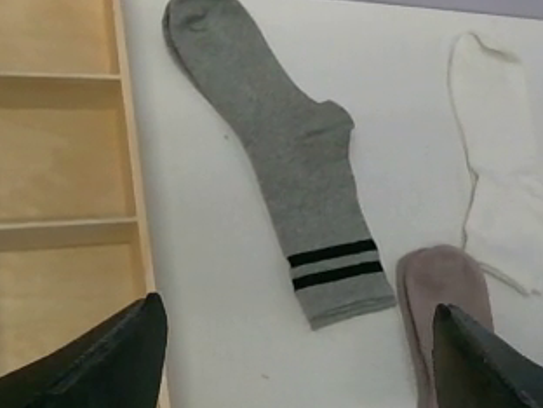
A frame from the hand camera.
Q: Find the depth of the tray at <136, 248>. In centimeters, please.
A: 47.9 centimeters
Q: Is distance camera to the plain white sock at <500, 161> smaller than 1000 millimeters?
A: yes
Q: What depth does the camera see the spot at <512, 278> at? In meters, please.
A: 0.590 meters
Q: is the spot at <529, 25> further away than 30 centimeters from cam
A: yes
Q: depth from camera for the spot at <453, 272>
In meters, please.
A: 0.573 meters
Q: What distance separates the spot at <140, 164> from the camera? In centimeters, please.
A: 48.4 centimeters
